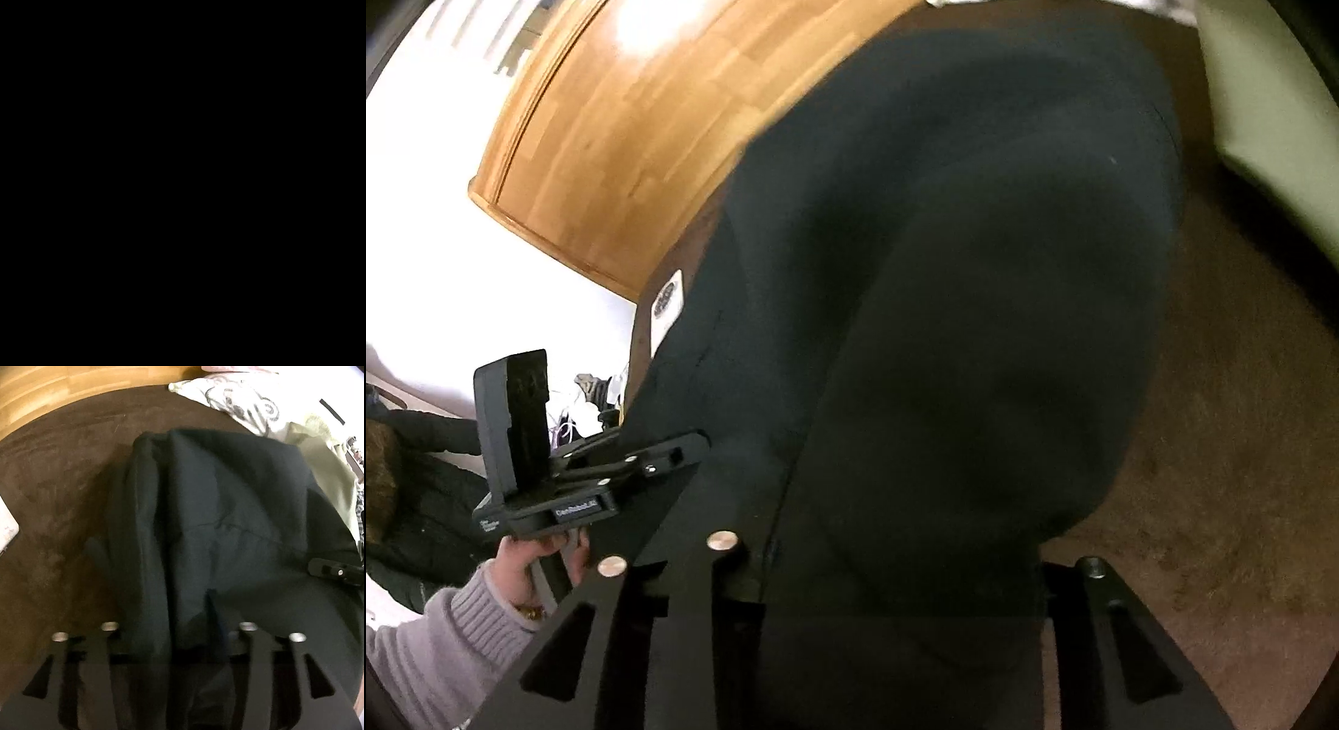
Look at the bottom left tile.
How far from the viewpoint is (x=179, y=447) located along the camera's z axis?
0.126 m

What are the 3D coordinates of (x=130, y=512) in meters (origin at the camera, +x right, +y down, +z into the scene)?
(-0.033, -0.024, 0.109)

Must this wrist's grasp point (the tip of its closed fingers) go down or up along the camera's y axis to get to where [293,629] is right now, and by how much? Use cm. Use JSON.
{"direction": "down", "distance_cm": 2.7}

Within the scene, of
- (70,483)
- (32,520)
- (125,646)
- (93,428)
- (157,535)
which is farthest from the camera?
(93,428)

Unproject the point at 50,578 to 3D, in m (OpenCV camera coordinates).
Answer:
(-0.120, 0.027, 0.120)

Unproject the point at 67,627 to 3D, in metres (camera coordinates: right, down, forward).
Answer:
(-0.097, 0.067, 0.111)

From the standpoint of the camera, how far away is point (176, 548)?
0.103m

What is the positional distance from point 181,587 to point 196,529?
4.0 centimetres

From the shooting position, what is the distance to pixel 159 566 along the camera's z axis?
0.097m

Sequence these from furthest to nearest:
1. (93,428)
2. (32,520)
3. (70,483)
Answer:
(93,428), (70,483), (32,520)

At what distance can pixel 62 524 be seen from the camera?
0.469ft

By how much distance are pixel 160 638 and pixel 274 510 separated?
15.4 centimetres

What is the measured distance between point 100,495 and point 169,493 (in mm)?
101

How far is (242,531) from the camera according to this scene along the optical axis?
135mm

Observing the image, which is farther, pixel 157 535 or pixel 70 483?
pixel 70 483

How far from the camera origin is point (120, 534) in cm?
11.1

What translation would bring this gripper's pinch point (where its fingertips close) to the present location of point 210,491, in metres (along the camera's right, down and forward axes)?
(0.027, -0.082, 0.001)

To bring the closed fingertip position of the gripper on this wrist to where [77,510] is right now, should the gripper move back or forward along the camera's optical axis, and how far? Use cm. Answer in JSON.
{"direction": "forward", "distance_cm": 2.4}

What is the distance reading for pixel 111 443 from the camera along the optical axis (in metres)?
0.209

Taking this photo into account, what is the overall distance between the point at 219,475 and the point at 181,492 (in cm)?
5.3

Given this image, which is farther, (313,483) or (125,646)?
(313,483)

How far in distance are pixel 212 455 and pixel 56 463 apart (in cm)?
20.0

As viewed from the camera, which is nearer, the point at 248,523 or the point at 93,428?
the point at 248,523

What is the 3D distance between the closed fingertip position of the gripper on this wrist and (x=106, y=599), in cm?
6.1

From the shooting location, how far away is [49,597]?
0.372ft

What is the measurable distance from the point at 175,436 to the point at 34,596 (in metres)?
0.195

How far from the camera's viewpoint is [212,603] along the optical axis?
9.6cm
